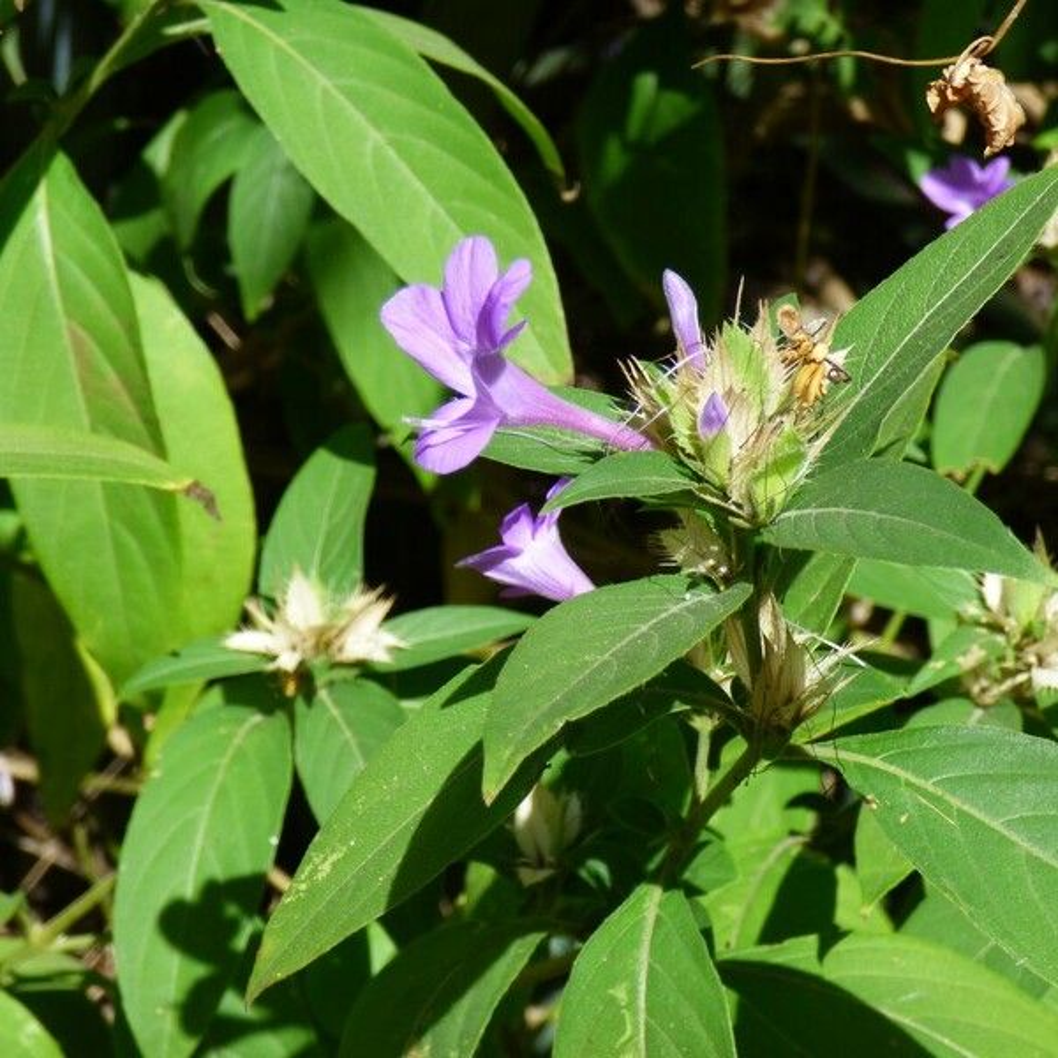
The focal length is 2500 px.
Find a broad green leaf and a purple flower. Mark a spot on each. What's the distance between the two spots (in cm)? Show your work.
Broad green leaf: pixel (200, 866), depth ≈ 50.2 cm
Purple flower: pixel (480, 362), depth ≈ 39.5 cm
Gap across the image ≈ 11.1 cm
Depth gap = 50.2 − 39.5 = 10.7 cm
Total distance = √(gap across the image² + depth gap²) = √(11.1² + 10.7²) = 15.4 cm
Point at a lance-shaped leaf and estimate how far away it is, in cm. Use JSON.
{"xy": [392, 829], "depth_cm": 41.0}
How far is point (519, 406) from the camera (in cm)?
40.1
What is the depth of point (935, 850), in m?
0.399
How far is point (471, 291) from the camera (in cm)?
39.2
